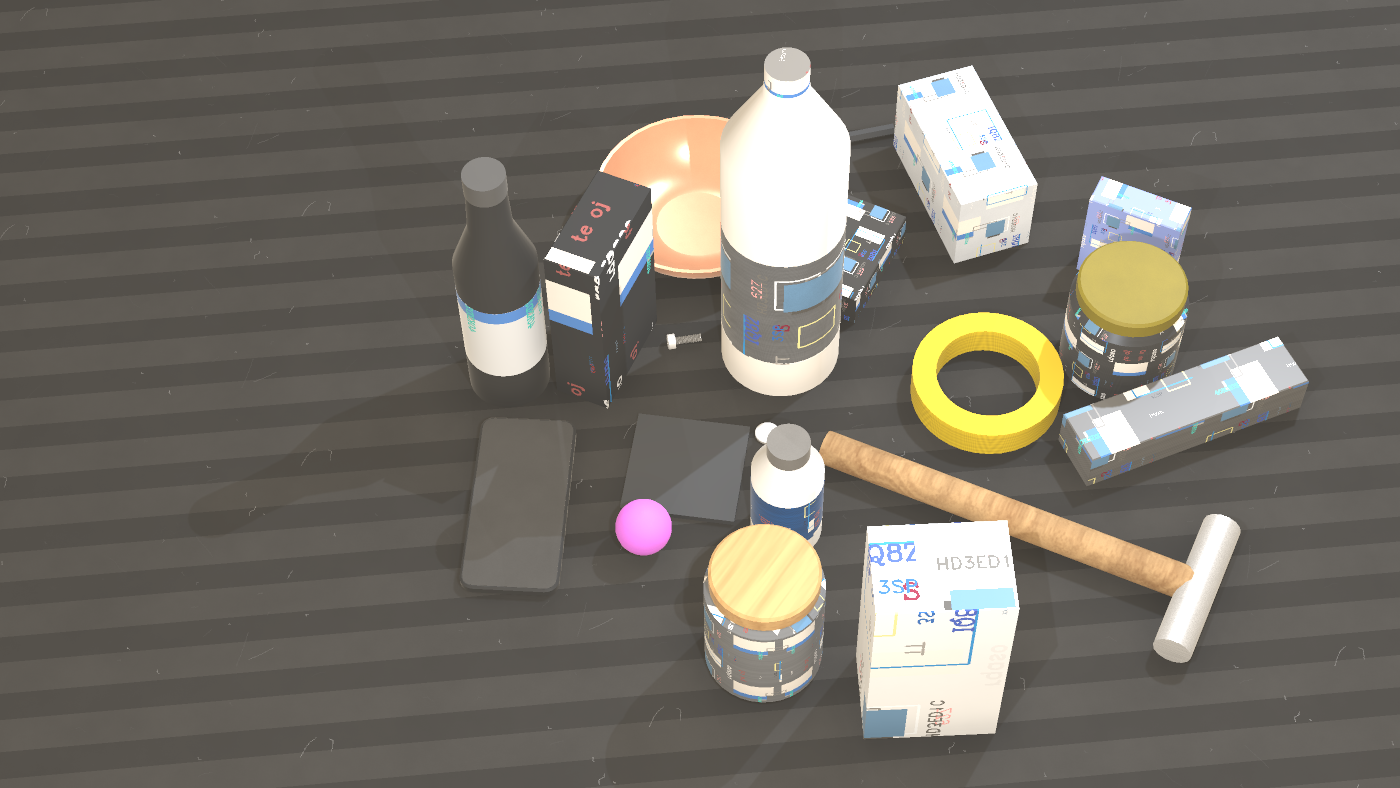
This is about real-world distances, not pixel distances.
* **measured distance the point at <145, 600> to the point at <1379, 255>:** 0.96 metres.
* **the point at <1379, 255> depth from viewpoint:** 1.84 metres.
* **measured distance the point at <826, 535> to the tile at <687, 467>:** 0.11 metres.
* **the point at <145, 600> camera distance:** 1.68 metres.
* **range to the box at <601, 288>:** 1.65 metres.
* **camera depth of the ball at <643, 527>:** 1.66 metres.
